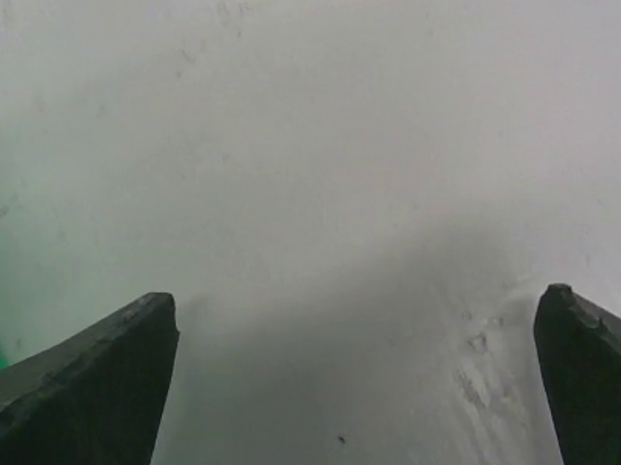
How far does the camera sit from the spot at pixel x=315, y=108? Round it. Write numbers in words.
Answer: Nineteen centimetres
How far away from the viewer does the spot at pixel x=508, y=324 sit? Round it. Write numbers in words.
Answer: Sixteen centimetres
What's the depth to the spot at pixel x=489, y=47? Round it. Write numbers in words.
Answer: Eighteen centimetres
